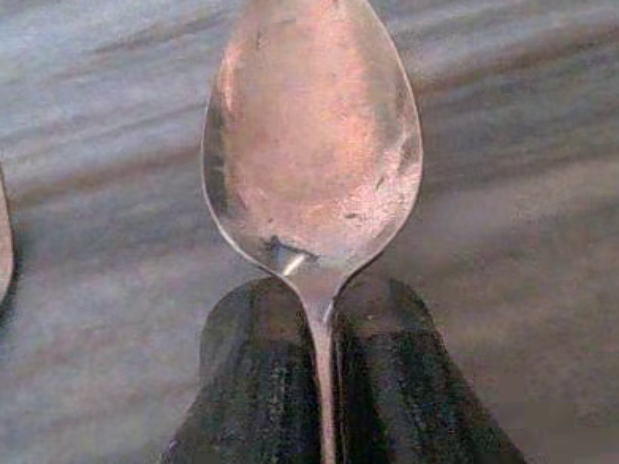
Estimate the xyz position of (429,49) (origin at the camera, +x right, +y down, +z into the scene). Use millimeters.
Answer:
(31, -46, 169)

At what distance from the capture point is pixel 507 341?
0.10m

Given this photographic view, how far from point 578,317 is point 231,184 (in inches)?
2.52

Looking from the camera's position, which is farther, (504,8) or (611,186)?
(504,8)

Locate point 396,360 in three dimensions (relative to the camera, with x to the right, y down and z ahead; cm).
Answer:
(1.0, 1.5, 7.3)

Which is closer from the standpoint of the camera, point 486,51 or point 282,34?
point 282,34

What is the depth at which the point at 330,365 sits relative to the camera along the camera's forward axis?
0.296ft

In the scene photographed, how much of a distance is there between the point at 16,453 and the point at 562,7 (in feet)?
0.53

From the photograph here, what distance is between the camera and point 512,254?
11.5cm

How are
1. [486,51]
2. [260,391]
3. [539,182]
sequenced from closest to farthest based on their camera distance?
[260,391] < [539,182] < [486,51]

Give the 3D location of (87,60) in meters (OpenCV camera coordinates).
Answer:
(-0.075, -0.057, 0.215)

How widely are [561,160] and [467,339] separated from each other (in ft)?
0.15

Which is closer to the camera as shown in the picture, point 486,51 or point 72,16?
point 486,51

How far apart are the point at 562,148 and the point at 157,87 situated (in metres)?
0.12

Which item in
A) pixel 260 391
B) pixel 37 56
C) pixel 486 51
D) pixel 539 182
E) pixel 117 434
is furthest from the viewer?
pixel 37 56

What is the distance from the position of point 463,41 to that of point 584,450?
0.363 feet

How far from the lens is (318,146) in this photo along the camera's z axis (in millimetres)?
120

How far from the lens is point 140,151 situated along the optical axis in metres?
0.17

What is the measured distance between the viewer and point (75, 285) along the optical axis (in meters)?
0.13

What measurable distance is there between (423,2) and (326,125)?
0.09 metres

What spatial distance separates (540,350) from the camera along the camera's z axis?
0.10 metres

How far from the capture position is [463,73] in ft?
0.52

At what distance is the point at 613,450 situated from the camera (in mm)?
88
